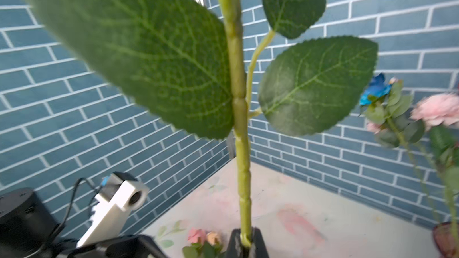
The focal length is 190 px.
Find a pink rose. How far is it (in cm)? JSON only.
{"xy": [443, 108], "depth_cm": 32.5}
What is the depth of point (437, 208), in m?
0.543
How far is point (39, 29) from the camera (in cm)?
49.1
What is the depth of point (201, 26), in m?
0.058
